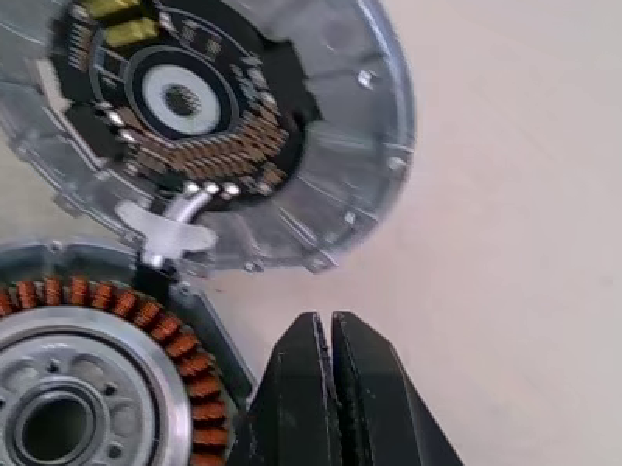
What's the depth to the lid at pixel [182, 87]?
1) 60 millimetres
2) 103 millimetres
2) 103 millimetres
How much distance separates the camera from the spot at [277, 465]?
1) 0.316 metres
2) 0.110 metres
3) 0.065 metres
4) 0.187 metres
3) 0.065 metres
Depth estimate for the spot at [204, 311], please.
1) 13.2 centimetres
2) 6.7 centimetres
1) 13.2 centimetres
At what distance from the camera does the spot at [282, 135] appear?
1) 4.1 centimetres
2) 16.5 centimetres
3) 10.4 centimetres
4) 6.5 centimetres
3) 10.4 centimetres
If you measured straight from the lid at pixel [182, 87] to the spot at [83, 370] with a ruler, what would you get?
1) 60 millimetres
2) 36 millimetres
1) 60 millimetres
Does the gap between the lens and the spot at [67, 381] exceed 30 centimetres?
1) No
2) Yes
1) No
